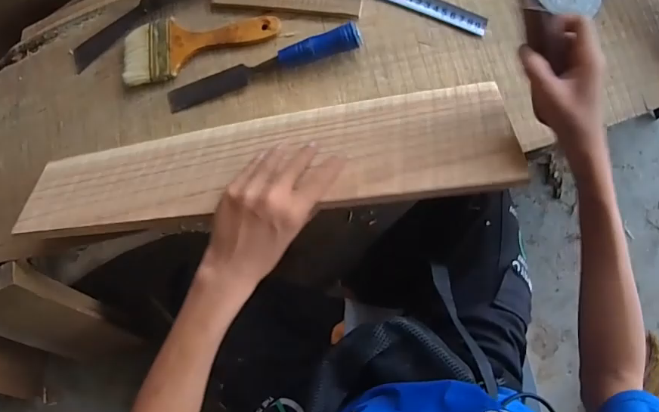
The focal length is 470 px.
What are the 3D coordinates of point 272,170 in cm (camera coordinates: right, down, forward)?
(-4.8, -3.0, 39.1)

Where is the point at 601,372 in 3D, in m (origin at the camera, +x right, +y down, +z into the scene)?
(0.221, 0.140, 0.316)

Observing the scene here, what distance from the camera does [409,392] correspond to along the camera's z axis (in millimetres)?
417

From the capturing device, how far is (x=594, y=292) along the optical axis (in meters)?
0.334

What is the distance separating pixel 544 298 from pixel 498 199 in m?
0.231

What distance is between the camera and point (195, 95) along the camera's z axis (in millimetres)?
480

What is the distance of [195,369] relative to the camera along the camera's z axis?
1.169 ft

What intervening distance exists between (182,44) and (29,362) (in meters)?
0.722

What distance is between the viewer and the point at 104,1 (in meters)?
0.509

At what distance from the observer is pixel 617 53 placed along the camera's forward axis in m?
0.438

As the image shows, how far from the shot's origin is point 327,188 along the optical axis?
384 mm

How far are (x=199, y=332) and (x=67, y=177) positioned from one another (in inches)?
9.73

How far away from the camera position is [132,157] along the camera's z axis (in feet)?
1.508

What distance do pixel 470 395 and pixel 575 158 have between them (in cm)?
22.2

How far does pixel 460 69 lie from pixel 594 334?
292 mm

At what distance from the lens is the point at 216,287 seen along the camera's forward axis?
0.362 metres

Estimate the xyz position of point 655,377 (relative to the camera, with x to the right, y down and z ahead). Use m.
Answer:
(0.532, 0.295, 0.589)
